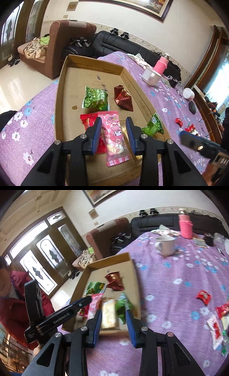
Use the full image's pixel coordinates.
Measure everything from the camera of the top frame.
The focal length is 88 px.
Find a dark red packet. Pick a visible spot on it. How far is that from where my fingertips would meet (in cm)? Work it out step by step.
Where the fingertips would meet: pixel (113, 119), depth ≈ 13.1 cm
Dark red packet: pixel (122, 98), depth ≈ 19.4 cm
Ahead = object depth − fingertip depth = 19.4 − 13.1 = 6.3 cm
Right of the fingertips ≈ 2.0 cm
Down from the fingertips ≈ -2.9 cm
Total distance = √(ahead² + right² + down²) = √(6.3² + 2.0² + (-2.9)²) = 7.2 cm
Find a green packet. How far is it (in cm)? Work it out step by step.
Pixel: (95, 98)
Edges: (84, 97), (107, 101)
Size in pixels = √((107 − 84)² + (101 − 97)²) = 23 px
Real size ≈ 4.4 cm
Depth = focal length × real size ÷ size in pixels = 88 × 4.4 ÷ 23 = 16.8 cm
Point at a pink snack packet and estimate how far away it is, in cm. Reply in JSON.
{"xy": [114, 136], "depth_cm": 12.8}
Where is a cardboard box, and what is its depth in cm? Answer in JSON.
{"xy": [60, 100], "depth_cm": 13.5}
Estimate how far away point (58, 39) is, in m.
0.781
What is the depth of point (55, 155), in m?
0.046
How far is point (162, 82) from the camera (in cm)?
51.3
